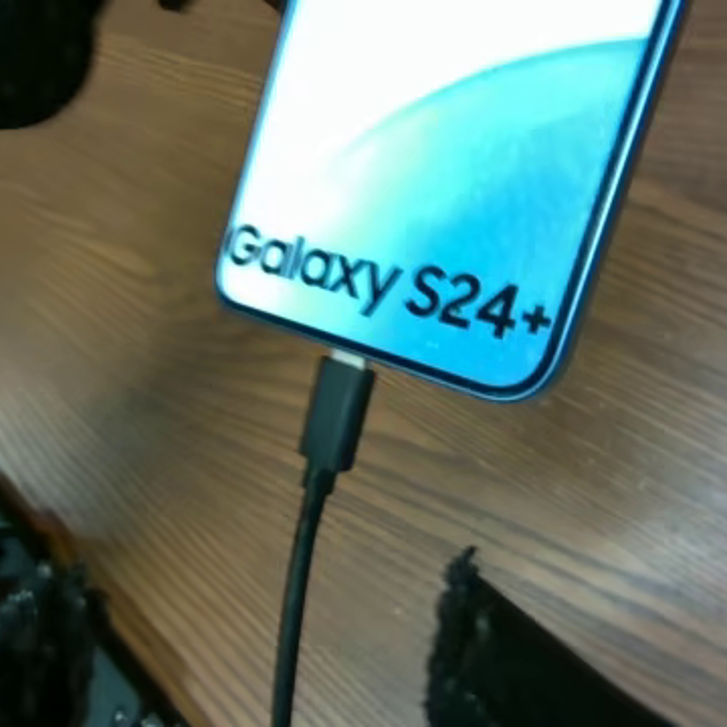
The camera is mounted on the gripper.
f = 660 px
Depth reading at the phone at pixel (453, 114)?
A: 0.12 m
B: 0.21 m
A: 0.12 m

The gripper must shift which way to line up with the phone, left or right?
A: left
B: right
B: right

